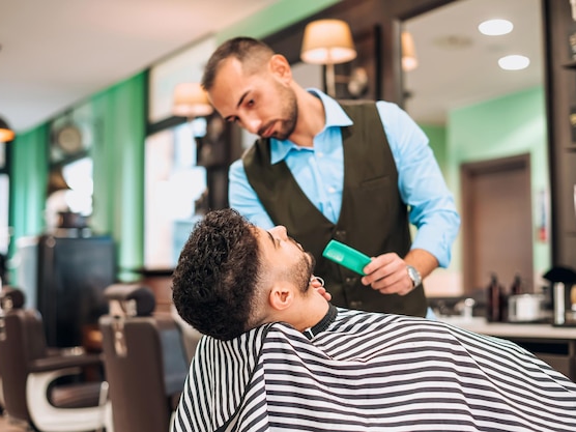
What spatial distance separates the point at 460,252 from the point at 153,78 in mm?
4648

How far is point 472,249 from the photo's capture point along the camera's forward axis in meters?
3.86

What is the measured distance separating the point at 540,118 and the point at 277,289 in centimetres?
232

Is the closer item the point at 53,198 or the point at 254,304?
the point at 254,304

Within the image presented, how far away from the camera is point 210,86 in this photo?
86.9 inches

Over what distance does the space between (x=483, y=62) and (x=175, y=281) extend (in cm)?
266

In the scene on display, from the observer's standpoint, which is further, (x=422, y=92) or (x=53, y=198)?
(x=53, y=198)

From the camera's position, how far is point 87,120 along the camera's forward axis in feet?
30.1

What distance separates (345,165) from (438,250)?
13.8 inches

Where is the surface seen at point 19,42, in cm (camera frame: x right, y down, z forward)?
(-217, -140, 684)

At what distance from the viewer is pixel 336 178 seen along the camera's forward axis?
226 cm

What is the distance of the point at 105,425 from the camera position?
452 centimetres

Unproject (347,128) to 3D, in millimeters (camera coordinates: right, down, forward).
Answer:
(161, -235, 2277)

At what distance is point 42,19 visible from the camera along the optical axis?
6.23 m

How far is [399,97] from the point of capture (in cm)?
448

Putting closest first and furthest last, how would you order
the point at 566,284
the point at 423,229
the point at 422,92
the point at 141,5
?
the point at 423,229
the point at 566,284
the point at 422,92
the point at 141,5

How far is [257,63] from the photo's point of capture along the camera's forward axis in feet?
7.19

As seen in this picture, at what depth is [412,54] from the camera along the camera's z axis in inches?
174

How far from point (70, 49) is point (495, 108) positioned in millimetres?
4386

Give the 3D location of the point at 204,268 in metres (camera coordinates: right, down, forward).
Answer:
(-0.15, 0.09, 1.50)

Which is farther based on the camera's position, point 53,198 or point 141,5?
point 53,198

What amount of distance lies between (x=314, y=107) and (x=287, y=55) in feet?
10.6

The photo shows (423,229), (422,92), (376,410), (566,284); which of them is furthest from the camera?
(422,92)
